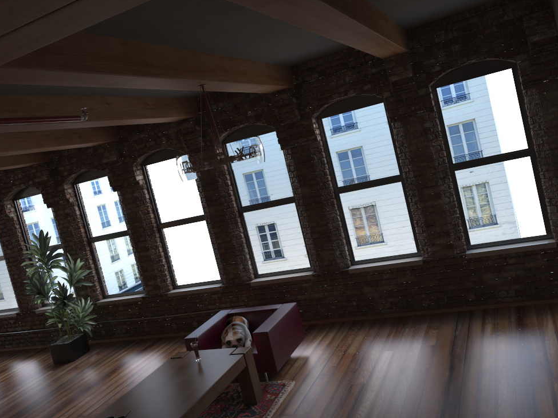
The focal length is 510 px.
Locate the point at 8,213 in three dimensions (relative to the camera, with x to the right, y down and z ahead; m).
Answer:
(-4.75, 0.07, 8.93)

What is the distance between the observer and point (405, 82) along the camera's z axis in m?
5.73

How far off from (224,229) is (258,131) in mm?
1477

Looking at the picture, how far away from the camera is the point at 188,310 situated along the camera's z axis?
776 centimetres

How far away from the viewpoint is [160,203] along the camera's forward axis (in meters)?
7.84

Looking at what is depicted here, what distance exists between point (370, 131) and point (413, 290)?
6.73ft

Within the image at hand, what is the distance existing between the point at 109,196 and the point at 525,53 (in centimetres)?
625

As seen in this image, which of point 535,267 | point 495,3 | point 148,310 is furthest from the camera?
point 148,310

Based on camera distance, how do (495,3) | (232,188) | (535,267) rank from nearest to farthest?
1. (495,3)
2. (535,267)
3. (232,188)

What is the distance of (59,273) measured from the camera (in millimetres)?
8939

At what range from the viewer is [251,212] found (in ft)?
23.7

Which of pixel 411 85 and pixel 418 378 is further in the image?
pixel 411 85

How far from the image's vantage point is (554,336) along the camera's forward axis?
497 centimetres

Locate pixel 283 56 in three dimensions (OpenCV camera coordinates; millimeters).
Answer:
(54, -1694, 5568)

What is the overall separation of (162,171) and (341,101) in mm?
2989

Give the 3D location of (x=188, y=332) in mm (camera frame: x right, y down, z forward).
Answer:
(-1381, 1886, 7847)

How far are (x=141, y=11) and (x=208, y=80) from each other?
1.45 meters

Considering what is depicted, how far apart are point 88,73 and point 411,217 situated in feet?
14.4

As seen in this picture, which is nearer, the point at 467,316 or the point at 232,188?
the point at 467,316

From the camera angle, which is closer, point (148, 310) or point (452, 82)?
point (452, 82)

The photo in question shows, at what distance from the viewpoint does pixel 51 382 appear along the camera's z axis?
7.24 meters

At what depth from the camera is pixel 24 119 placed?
369 cm

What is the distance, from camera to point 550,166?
5504 millimetres
